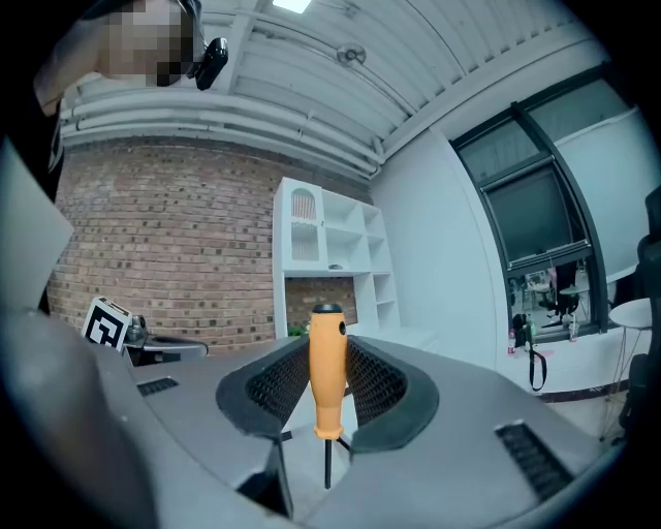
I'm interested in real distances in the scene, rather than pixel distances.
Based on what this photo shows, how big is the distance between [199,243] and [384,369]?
1226mm

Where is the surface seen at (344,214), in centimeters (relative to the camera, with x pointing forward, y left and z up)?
(147.1, -12.9, 45.7)

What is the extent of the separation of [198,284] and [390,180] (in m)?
2.168

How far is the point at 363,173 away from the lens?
5.878 feet

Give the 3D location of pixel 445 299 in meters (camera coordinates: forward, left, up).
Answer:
(1.192, -1.020, -0.334)

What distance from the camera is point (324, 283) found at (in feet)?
4.333

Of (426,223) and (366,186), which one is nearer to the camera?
(426,223)

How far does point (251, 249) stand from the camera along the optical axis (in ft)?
3.473

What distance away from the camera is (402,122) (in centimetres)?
141.7

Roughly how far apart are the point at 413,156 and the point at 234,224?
1.949 metres

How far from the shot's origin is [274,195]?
1.253 metres

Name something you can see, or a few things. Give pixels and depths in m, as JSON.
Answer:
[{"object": "screwdriver", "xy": [327, 373], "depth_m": 0.096}]

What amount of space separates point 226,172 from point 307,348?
4.975 feet

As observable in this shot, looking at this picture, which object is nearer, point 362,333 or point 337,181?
point 362,333

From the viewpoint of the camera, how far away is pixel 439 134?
3.886 ft

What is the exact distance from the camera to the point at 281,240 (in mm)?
886

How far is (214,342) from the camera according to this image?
2.573 feet

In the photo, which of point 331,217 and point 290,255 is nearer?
point 290,255
